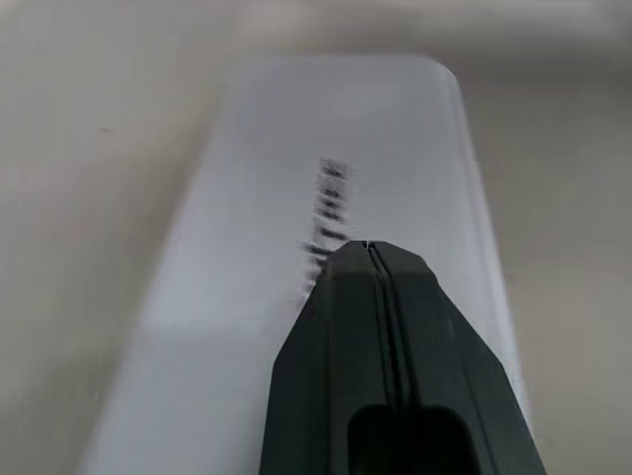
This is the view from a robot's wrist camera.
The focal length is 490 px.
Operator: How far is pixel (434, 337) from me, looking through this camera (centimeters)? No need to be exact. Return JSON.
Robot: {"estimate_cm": 6}
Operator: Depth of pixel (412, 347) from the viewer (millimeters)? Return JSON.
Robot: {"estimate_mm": 63}
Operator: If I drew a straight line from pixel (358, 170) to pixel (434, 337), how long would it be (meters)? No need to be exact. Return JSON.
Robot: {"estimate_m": 0.07}
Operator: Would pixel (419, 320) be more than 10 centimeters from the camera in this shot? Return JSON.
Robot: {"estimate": false}
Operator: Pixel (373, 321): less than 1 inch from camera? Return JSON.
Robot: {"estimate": false}
